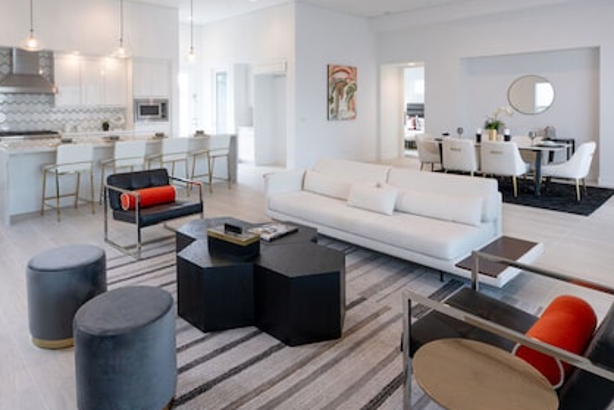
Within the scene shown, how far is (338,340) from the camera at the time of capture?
2.93m

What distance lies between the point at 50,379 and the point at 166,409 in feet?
2.42

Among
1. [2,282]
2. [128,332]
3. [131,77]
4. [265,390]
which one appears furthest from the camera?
[131,77]

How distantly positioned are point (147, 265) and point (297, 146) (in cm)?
586

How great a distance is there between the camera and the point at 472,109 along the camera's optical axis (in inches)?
410

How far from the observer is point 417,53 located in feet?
35.2

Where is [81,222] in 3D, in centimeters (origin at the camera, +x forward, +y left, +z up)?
(564, 273, -21)

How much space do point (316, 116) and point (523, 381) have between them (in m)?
8.69

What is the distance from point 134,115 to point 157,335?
26.0ft

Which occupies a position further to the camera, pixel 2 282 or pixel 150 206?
pixel 150 206

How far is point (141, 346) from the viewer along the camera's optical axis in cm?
198

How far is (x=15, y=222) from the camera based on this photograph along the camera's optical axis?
5578 millimetres

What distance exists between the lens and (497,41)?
31.3ft

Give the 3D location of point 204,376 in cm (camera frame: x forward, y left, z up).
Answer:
(250, 54, -91)

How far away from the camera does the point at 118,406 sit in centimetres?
197

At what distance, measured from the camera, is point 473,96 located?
10350 mm

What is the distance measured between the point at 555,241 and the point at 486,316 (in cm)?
324

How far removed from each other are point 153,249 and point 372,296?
2246mm

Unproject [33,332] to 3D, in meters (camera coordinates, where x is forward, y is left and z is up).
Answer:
(2.73, 1.62, -0.76)

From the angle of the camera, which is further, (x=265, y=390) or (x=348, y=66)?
(x=348, y=66)

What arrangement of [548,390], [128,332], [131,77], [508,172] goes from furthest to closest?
[131,77] > [508,172] > [128,332] > [548,390]

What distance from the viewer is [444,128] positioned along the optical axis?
10.6 meters

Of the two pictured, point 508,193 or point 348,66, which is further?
point 348,66
